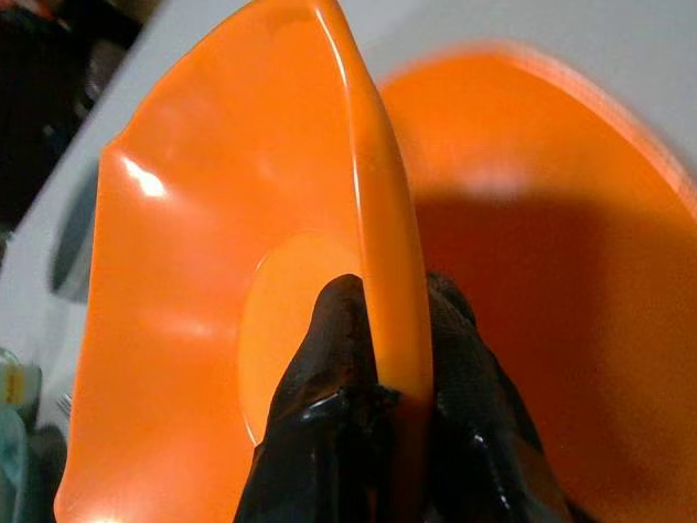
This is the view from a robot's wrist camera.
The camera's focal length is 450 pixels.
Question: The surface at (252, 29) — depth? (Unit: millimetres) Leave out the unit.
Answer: 116

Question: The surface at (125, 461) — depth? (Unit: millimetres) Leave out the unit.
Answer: 176

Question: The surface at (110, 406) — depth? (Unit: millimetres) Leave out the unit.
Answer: 184

